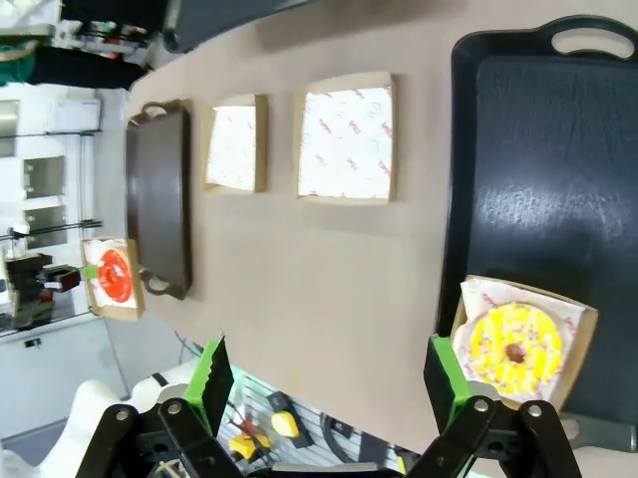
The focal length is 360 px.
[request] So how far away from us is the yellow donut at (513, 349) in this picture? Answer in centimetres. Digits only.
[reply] 29.5
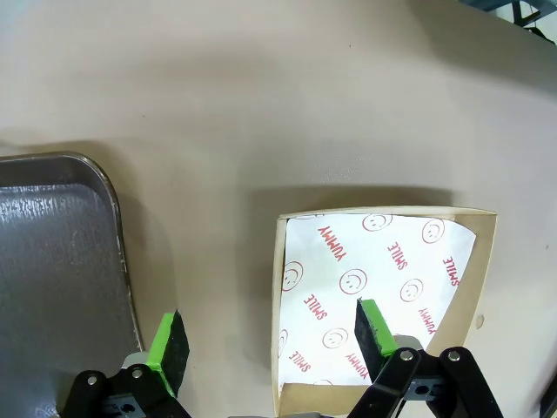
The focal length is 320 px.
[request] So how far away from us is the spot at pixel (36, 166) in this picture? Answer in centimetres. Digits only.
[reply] 13.3
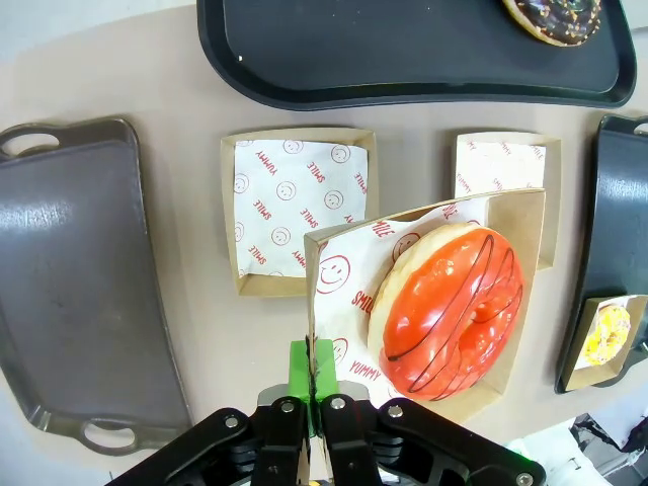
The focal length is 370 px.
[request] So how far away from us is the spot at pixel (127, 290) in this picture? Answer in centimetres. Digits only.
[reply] 34.2
